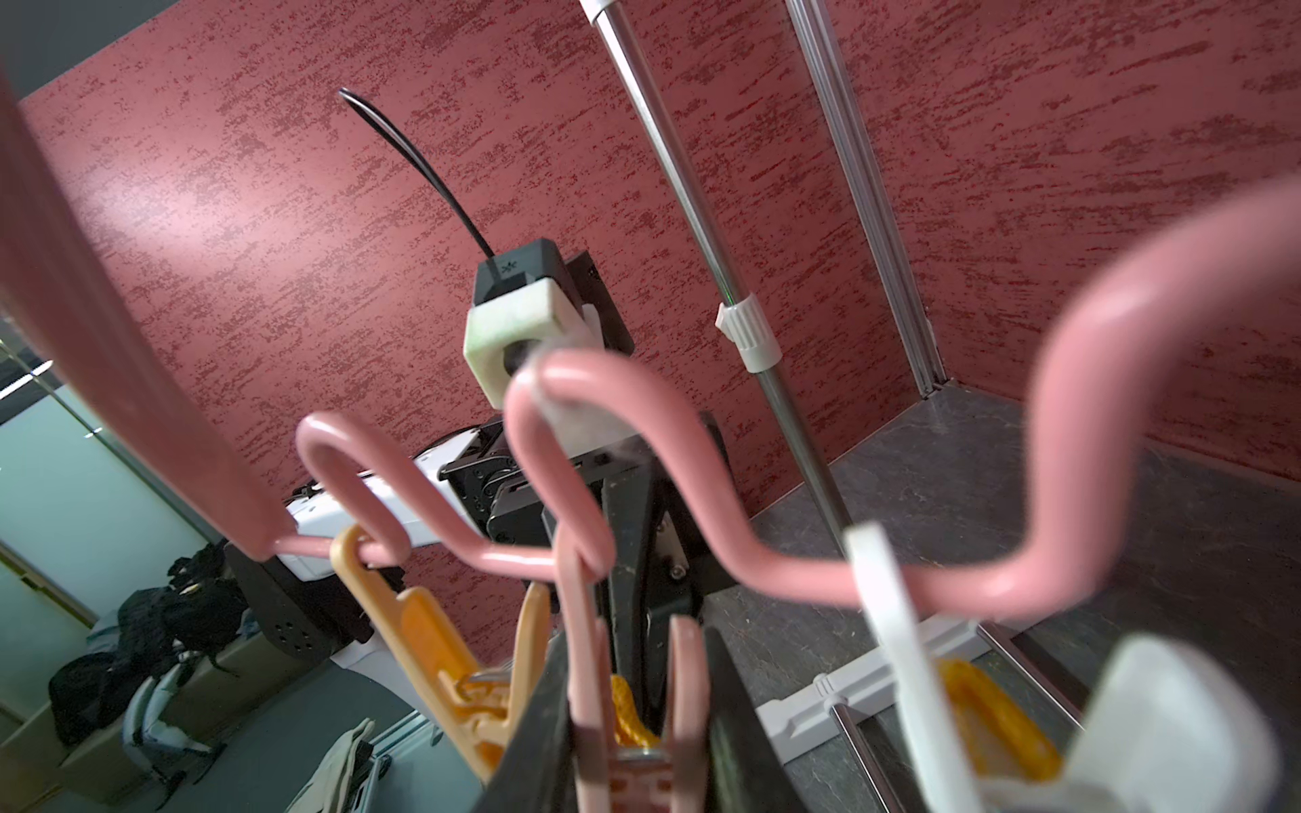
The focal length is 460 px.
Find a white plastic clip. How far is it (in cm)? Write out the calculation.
Pixel: (742, 323)
Endpoints: (734, 305), (763, 370)
Apparent span = sqrt((763 - 734)^2 + (370 - 305)^2) = 71 px
Real span: about 4.9 cm
Distance = focal length * real span / apparent span = 460 * 4.9 / 71 = 31.7 cm
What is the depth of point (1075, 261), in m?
0.51
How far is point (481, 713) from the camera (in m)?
0.11
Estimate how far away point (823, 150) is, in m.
0.71
